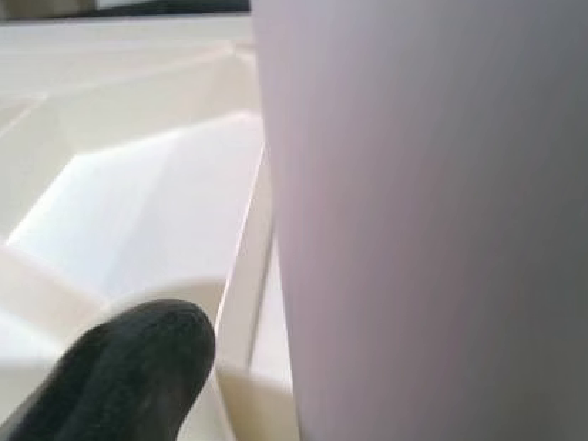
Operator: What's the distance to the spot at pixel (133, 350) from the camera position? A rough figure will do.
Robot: From the viewpoint of this photo, the spot at pixel (133, 350) is 73 millimeters away.
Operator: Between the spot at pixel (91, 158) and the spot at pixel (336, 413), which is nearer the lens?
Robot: Comparing the spot at pixel (336, 413) and the spot at pixel (91, 158), the smaller distance from the camera belongs to the spot at pixel (336, 413).
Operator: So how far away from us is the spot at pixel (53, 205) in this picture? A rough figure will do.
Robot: Measured from the camera, the spot at pixel (53, 205) is 223 millimeters away.
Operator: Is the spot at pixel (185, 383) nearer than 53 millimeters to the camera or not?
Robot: no
